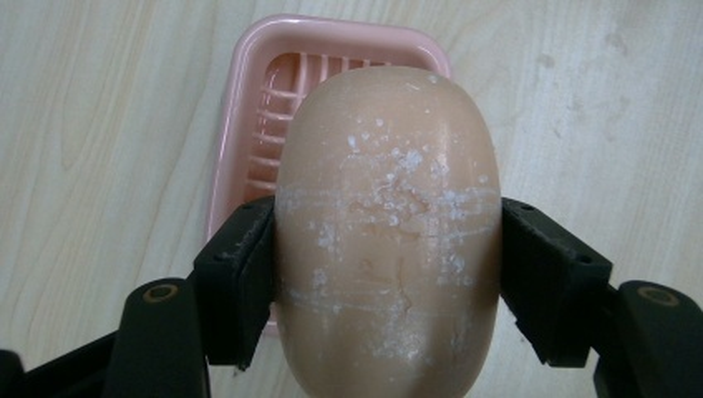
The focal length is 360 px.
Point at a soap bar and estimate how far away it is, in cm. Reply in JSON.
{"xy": [388, 191], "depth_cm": 7.4}
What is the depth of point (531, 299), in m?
0.077
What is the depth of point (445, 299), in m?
0.075
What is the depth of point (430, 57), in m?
0.135
